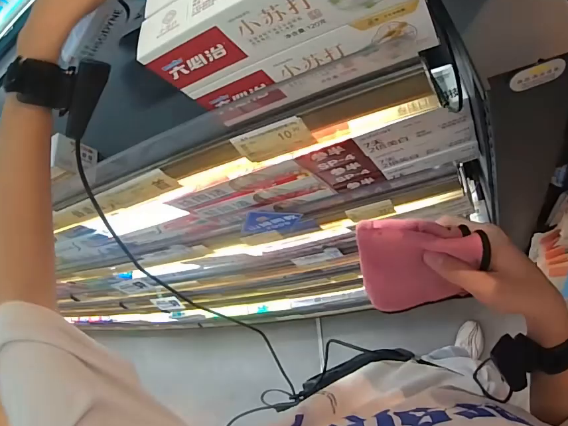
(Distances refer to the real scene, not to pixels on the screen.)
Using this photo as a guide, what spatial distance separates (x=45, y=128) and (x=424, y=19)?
0.971ft

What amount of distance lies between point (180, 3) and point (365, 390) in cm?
43.9

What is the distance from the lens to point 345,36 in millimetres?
255

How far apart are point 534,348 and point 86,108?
482 mm

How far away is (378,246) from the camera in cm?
35.5

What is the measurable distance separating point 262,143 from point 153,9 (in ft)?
0.48

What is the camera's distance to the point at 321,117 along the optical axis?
32.6cm

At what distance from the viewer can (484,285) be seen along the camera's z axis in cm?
31.7

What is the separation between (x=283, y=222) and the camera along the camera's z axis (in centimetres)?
57.1

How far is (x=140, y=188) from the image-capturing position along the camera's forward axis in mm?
413

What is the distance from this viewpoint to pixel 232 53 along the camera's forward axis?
0.851ft

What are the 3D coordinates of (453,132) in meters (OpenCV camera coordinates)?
(0.184, -0.084, 0.408)

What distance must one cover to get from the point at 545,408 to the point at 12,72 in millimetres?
587

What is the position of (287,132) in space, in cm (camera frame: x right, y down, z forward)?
(0.3, -6.6, 33.6)

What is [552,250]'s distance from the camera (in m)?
0.65

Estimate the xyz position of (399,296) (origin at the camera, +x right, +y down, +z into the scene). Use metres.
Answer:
(0.113, 0.082, 0.381)

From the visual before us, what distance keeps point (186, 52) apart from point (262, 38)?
52 mm

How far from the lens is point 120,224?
61.1 centimetres
